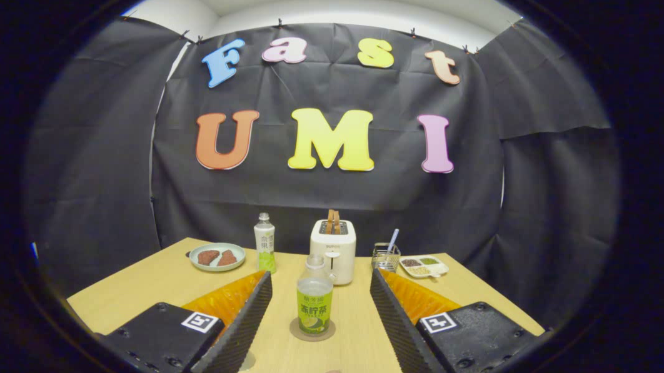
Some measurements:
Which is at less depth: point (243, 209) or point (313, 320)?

Of point (243, 209) and point (313, 320), the lower depth value goes to point (313, 320).

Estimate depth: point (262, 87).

Point (262, 87) appears at a camera distance of 79.6 centimetres.

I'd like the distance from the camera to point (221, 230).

The depth of point (221, 230) is 78.2 centimetres.

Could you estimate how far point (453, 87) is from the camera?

The distance between the lens and point (453, 87) is 77.4 centimetres.

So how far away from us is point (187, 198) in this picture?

Point (187, 198) lies at roughly 76.6 centimetres from the camera.

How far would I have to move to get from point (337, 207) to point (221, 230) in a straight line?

The estimated distance from point (221, 230) to point (337, 207) is 53.5 centimetres.

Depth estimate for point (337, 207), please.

The picture puts point (337, 207) at a depth of 80.2 centimetres.

